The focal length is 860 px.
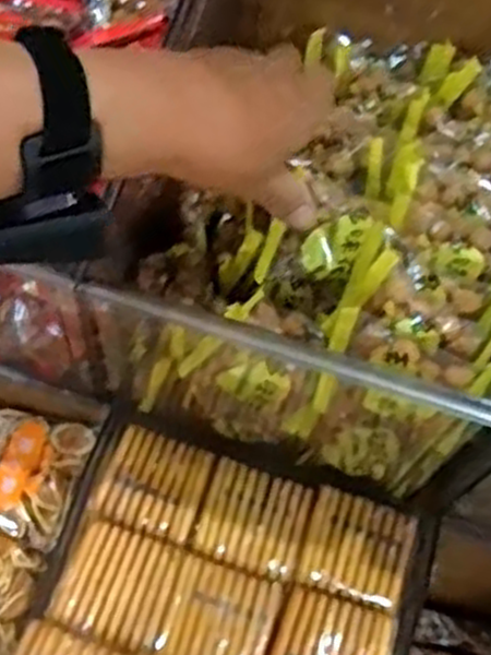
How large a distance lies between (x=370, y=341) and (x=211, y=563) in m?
0.201

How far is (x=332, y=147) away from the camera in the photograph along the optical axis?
55.2cm

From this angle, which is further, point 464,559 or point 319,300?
point 464,559

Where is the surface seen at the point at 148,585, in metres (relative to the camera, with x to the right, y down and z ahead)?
(-0.065, 0.176, 0.567)

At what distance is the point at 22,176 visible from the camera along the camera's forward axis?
1.195ft

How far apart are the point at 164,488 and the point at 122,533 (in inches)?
1.79

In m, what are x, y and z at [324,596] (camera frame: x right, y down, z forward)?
(0.054, 0.182, 0.573)

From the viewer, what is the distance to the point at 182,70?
0.400 m

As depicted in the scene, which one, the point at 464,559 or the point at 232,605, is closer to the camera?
the point at 232,605

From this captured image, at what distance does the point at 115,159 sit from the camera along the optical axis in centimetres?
38.3

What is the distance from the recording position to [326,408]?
1.788 ft

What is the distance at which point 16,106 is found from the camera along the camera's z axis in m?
0.352

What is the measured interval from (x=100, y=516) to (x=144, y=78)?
323 mm

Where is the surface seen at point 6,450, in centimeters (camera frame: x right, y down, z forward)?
(-18.5, 9.4, 64.3)

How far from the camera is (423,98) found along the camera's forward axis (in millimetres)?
601

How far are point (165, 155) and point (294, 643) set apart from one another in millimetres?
333

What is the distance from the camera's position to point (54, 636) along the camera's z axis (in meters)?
0.535

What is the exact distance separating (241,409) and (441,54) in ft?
0.889

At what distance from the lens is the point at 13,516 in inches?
24.60

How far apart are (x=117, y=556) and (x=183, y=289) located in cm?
18.8
